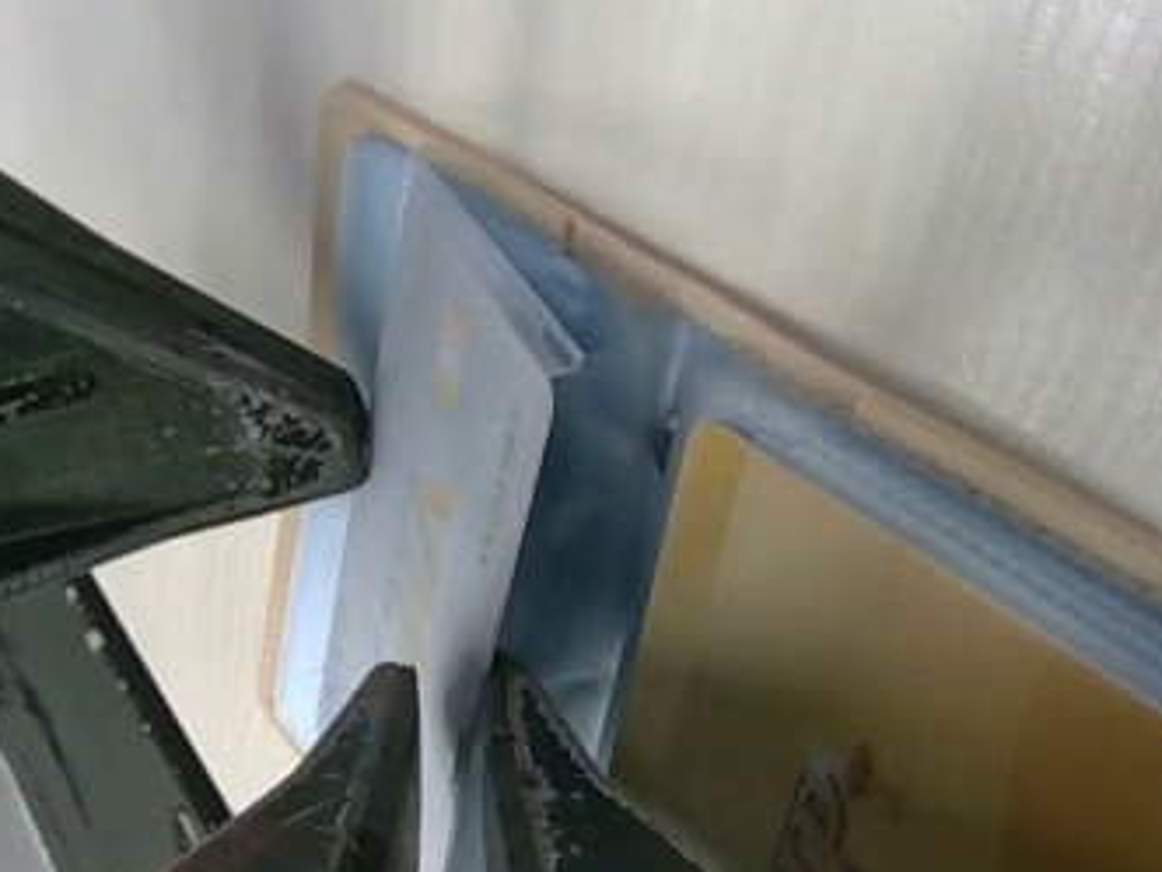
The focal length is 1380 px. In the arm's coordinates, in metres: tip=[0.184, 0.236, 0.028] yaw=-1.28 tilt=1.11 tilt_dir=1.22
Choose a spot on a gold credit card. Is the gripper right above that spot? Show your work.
Gold credit card: pixel (943, 793)
Going straight down, the gripper lands at: (583, 657)
Error right in the picture ≈ 0.053 m
Error up in the picture ≈ 0.008 m, ignoring height (the point only appears below the landing spot because of the viewpoint)
Picture right, in the arm's axes = (cos(yaw), sin(yaw)) = (cos(-1.28), sin(-1.28)) = (0.287, -0.958)
Picture up, in the arm's axes = (-sin(yaw), cos(yaw)) = (0.958, 0.287)
Move = error right × picture right + error up × picture up = 0.053 × (0.287, -0.958) + 0.008 × (0.958, 0.287) = (0.023, -0.048) m
Goal = tip + move = (0.184, 0.236) + (0.023, -0.048) = (0.207, 0.188) m
Length of the move = √(0.023² + (-0.048)²) = 0.053 m
Lined up (within 0.02 m)? 0.053 ≥ 0.02, so no
